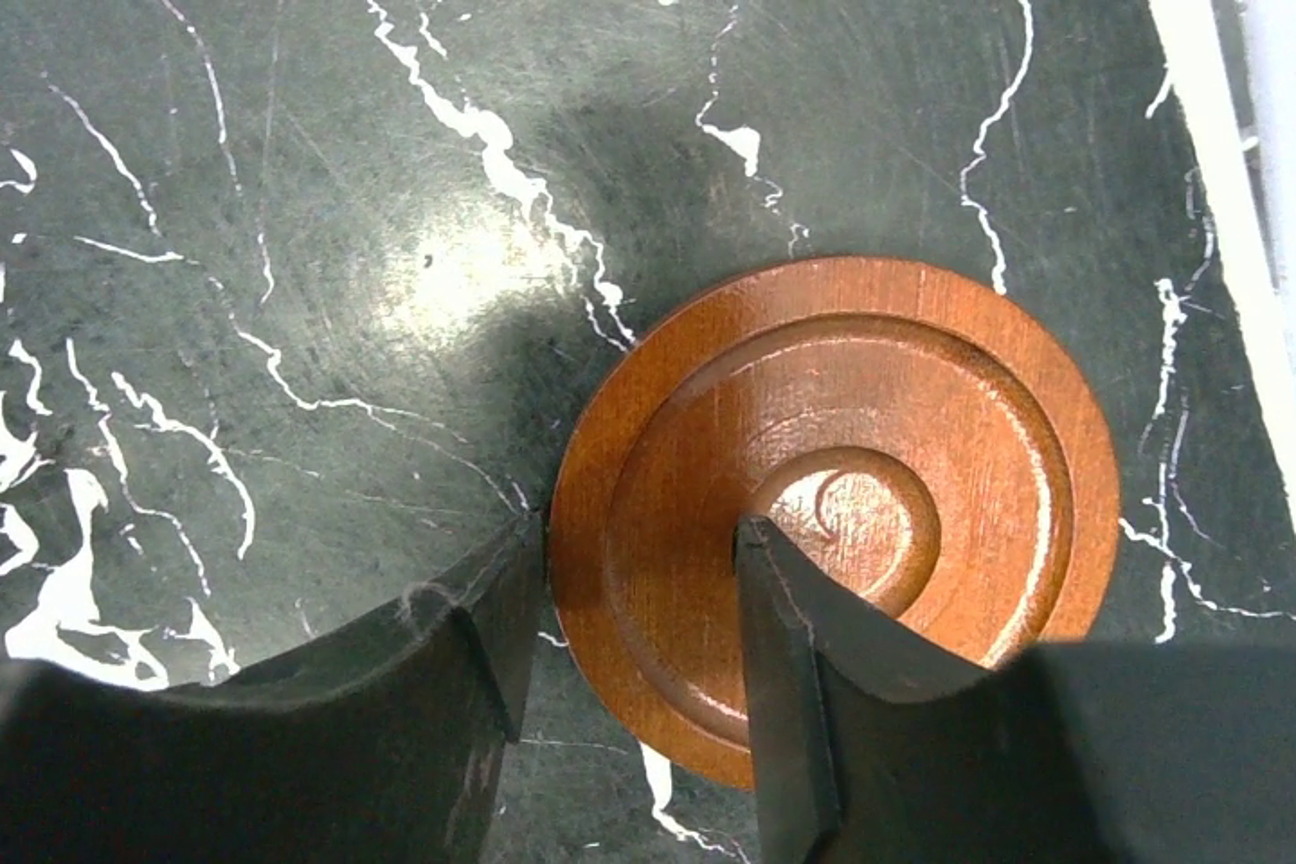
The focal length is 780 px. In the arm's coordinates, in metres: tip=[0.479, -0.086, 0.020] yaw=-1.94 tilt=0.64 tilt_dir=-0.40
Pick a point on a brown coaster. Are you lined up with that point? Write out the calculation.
Brown coaster: at (852, 400)
Going straight down, the gripper lands at: (635, 532)
Offset right in the picture ≈ 0.041 m
Offset up in the picture ≈ 0.025 m
Picture right, in the arm's axes = (cos(yaw), sin(yaw)) = (cos(-1.94), sin(-1.94)) = (-0.361, -0.933)
Picture up, in the arm's axes = (-sin(yaw), cos(yaw)) = (0.933, -0.361)
Move = offset right × picture right + offset up × picture up = 0.041 × (-0.361, -0.933) + 0.025 × (0.933, -0.361) = (0.009, -0.047) m
Goal = tip + move = (0.479, -0.086) + (0.009, -0.047) = (0.488, -0.133) m
Length of the move = √(0.009² + (-0.047)²) = 0.048 m
Lined up (within 0.02 m)? 0.048 ≥ 0.02, so no
